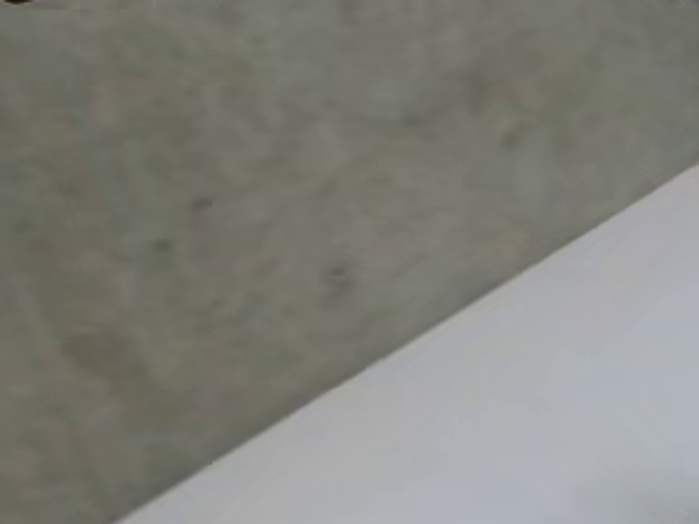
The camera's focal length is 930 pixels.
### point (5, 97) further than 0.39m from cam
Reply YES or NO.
YES

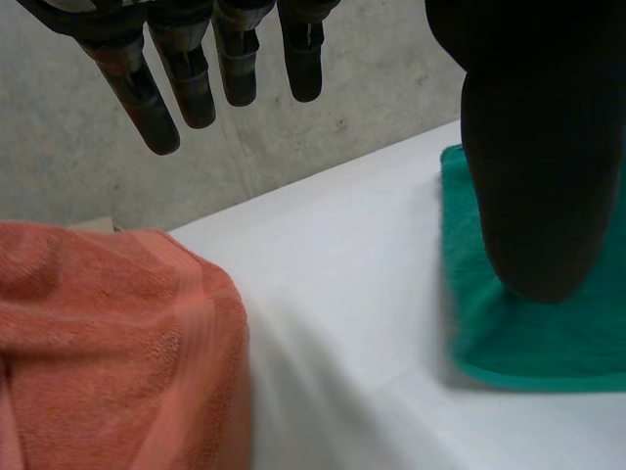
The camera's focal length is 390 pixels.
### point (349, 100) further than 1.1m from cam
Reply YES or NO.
NO

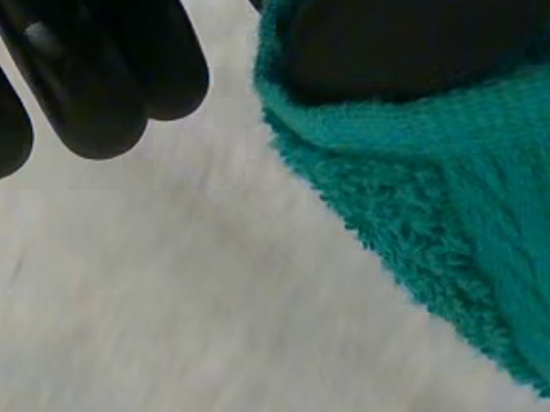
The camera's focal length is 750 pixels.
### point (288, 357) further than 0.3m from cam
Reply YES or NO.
YES

